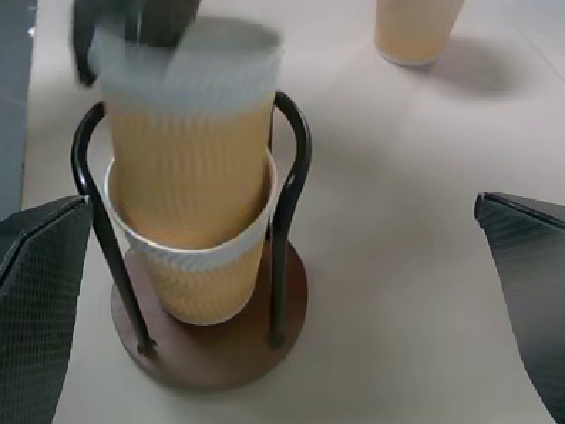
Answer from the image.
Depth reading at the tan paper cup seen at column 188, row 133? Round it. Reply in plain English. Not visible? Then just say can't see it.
From the lens, the tan paper cup seen at column 188, row 133 is about 18 cm away.
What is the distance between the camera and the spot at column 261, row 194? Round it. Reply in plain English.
Judging by eye, the spot at column 261, row 194 is 23 cm from the camera.
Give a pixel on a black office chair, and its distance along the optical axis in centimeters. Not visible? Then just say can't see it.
can't see it
